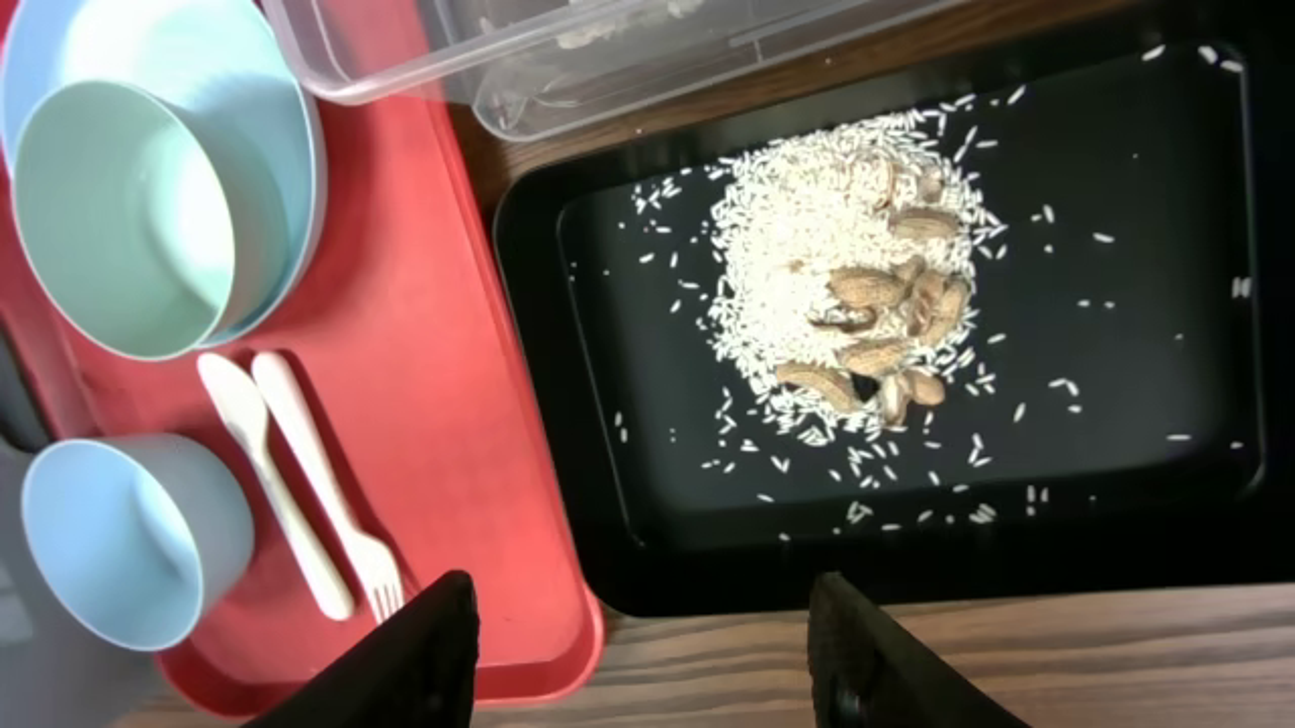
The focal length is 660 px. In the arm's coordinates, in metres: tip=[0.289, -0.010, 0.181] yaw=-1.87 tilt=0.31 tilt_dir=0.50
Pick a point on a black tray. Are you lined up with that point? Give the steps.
Black tray: pixel (1144, 144)
Where the gripper would land: (744, 352)
Error right in the image ≈ 0.134 m
Error up in the image ≈ 0.081 m
Image right, in the arm's axes = (cos(yaw), sin(yaw)) = (cos(-1.87), sin(-1.87)) = (-0.295, -0.956)
Image up, in the arm's axes = (-sin(yaw), cos(yaw)) = (0.956, -0.295)
Move = error right × image right + error up × image up = 0.134 × (-0.295, -0.956) + 0.081 × (0.956, -0.295) = (0.038, -0.152) m
Goal = tip + move = (0.289, -0.010) + (0.038, -0.152) = (0.327, -0.162) m
Length of the move = √(0.038² + (-0.152)²) = 0.157 m
Lined up (within 0.02 m)? 0.157 ≥ 0.02, so no
